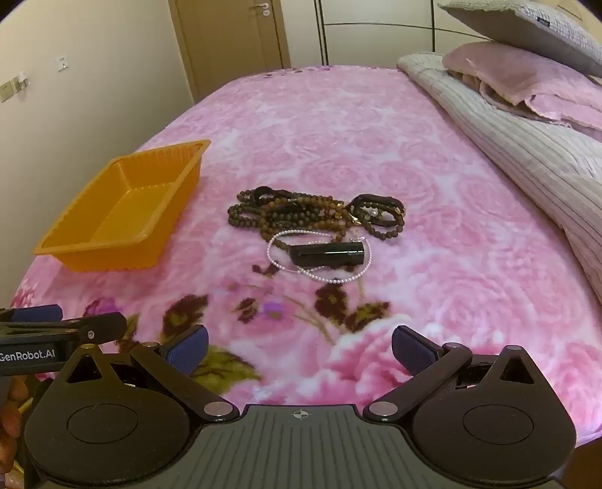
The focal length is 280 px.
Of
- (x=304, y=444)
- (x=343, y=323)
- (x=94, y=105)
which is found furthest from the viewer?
(x=94, y=105)

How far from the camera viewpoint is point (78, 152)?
3.544 ft

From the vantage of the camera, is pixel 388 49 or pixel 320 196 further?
pixel 388 49

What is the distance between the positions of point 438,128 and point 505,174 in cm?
21.6

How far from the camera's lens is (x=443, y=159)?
0.435m

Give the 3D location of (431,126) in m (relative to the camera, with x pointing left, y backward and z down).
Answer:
(-0.305, -0.548, -0.308)

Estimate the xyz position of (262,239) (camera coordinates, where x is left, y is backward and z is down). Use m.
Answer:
(0.044, -0.322, -0.023)

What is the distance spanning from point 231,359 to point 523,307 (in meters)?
0.283

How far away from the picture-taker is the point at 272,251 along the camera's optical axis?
0.306 meters

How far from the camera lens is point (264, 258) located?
299 mm

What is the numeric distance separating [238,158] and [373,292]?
1.242 ft

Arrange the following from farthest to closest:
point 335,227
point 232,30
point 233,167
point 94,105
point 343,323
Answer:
point 232,30 → point 94,105 → point 233,167 → point 335,227 → point 343,323

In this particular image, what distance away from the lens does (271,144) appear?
20.99 inches

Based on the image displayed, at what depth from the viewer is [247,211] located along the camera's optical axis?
0.361 metres

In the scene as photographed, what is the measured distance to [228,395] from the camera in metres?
0.194

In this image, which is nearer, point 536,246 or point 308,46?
point 536,246

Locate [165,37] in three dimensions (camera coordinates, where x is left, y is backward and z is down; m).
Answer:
(1.067, -1.508, -1.767)

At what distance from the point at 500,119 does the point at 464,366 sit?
519 millimetres

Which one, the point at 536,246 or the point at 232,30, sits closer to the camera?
the point at 536,246

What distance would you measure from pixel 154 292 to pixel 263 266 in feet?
0.407

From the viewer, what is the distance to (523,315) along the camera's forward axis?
0.686ft

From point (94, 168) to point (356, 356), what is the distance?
5.591ft

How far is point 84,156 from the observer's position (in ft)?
3.716
